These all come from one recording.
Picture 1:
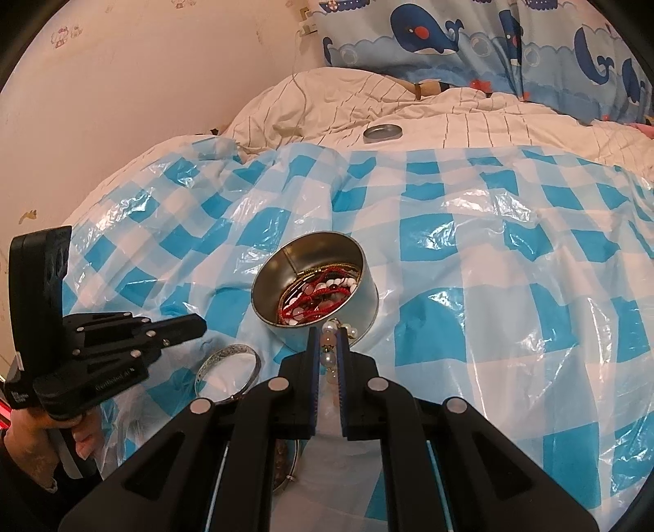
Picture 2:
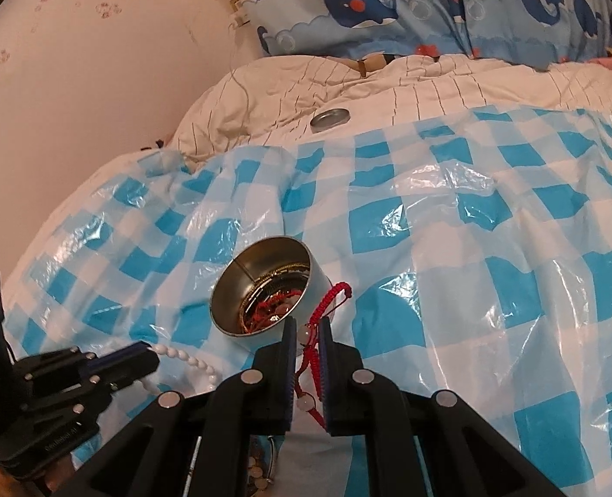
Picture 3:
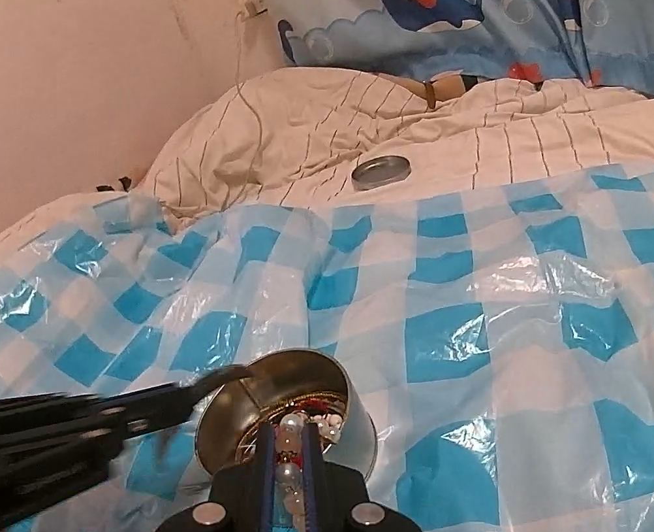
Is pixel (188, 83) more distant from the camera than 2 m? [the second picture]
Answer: nope
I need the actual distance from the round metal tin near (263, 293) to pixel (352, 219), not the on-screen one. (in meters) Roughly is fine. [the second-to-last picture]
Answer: 0.11 m
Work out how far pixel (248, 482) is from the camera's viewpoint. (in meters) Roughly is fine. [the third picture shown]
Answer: 0.08 m
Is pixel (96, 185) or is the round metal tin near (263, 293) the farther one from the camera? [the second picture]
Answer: pixel (96, 185)
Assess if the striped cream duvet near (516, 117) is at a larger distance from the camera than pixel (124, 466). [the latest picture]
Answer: yep
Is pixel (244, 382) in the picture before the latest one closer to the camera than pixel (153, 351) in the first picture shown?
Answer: yep
